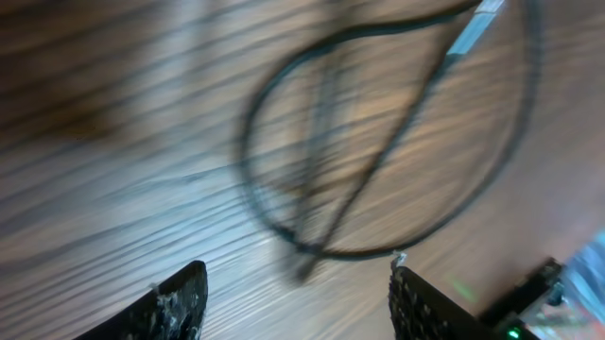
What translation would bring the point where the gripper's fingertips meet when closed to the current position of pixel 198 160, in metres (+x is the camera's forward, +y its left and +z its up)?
(0.025, 0.040, 0.038)

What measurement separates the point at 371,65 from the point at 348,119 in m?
0.027

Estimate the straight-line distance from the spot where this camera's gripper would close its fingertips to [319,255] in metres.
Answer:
0.092

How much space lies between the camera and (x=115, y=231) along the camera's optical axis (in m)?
0.117

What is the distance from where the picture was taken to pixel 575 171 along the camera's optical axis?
0.342 meters

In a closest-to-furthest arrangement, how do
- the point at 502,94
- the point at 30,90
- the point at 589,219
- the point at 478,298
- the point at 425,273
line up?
the point at 30,90 < the point at 502,94 < the point at 425,273 < the point at 478,298 < the point at 589,219

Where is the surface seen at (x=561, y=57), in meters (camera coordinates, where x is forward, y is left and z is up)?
(0.219, -0.186, 0.082)

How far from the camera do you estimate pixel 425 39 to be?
150mm

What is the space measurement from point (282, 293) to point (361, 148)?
0.098 meters

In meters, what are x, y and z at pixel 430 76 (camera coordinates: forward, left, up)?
(0.163, -0.068, 0.050)

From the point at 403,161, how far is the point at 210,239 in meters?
0.117

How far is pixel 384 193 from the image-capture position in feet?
0.617

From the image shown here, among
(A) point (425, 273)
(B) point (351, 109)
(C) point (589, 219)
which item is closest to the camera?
(B) point (351, 109)

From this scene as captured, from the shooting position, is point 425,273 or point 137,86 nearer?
point 137,86

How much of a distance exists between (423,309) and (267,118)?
0.089 metres

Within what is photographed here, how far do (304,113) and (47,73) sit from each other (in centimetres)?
8.8

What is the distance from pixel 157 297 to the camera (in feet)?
0.224

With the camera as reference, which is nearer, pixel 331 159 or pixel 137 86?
pixel 137 86

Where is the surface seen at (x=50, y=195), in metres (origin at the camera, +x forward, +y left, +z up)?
(0.101, 0.084, -0.008)

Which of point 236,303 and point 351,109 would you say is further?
point 236,303

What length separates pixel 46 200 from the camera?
101 millimetres

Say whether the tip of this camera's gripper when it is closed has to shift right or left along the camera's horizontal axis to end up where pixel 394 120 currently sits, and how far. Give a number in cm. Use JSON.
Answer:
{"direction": "right", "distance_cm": 5.0}

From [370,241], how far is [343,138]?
85 mm

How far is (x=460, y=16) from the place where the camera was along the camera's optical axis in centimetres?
15.4

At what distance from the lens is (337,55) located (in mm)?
130

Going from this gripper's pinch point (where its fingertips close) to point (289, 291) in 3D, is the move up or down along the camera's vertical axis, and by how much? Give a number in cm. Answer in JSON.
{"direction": "down", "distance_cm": 4.0}

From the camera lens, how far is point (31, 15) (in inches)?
3.16
